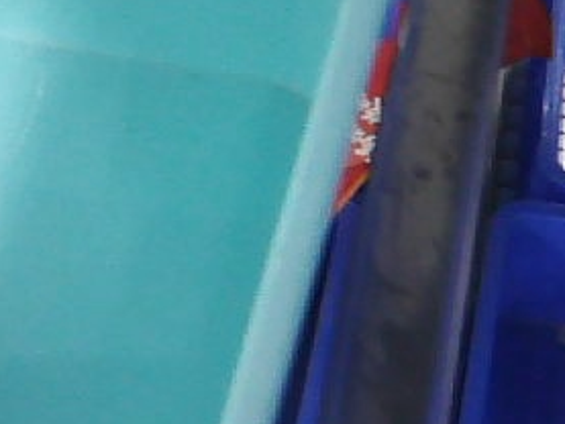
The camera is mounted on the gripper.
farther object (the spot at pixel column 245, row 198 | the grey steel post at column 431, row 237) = The grey steel post at column 431, row 237
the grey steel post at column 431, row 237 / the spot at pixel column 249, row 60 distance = 12cm
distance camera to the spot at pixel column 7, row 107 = 22cm
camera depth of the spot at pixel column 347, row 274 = 31cm
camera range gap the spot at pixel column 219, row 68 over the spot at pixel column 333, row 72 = 11cm
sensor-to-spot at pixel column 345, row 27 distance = 13cm
